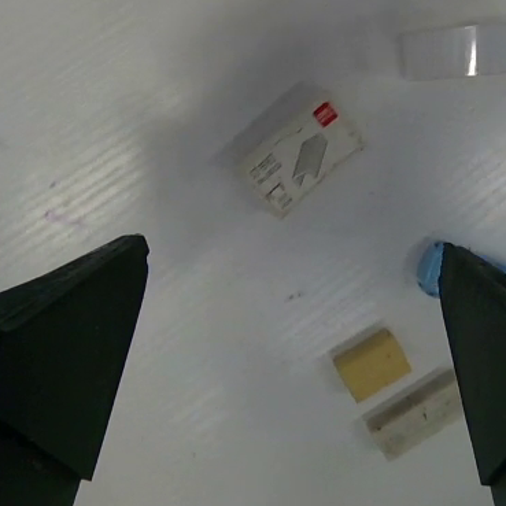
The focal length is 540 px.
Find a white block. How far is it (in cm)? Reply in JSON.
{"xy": [292, 151], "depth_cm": 23.0}
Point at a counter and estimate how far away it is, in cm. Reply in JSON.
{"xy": [80, 25], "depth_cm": 22.0}
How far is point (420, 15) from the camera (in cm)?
24.3
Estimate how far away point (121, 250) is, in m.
0.13
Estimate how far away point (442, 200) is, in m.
0.26
